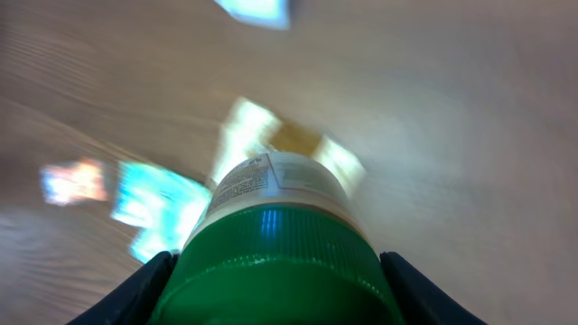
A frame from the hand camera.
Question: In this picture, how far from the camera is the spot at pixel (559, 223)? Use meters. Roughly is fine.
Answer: 0.28 m, roughly.

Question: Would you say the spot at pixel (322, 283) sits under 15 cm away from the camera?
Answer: yes

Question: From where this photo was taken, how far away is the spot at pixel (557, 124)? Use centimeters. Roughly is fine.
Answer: 29 cm or so.

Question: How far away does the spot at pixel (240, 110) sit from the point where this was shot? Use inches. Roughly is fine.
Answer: Estimated at 14 in.

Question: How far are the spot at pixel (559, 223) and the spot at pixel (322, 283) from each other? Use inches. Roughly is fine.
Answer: My estimate is 13 in.

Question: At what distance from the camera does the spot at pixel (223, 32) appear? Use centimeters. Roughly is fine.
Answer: 38 cm.

